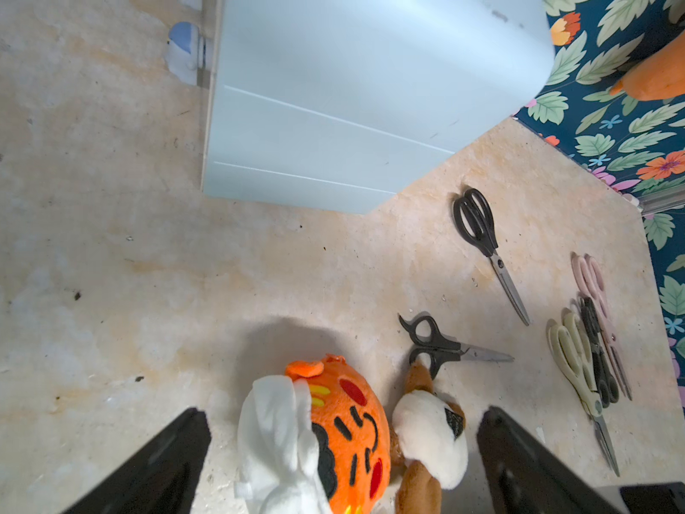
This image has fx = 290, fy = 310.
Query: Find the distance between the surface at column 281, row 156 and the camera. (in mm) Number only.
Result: 155
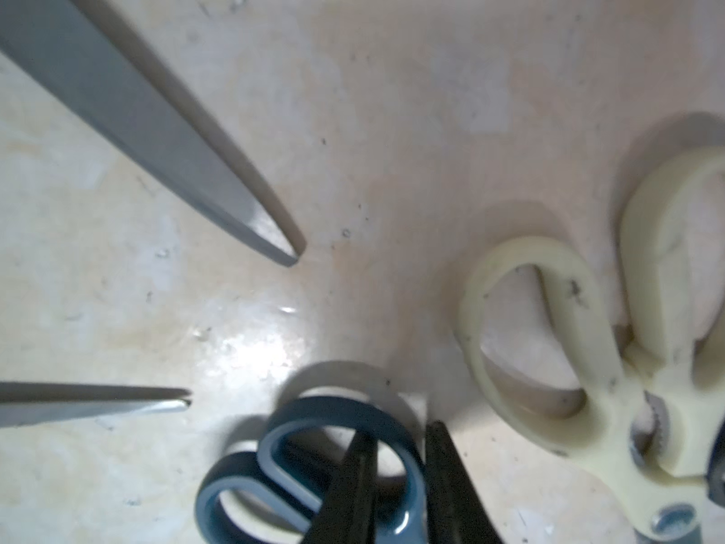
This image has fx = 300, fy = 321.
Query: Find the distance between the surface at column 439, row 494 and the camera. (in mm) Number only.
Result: 67
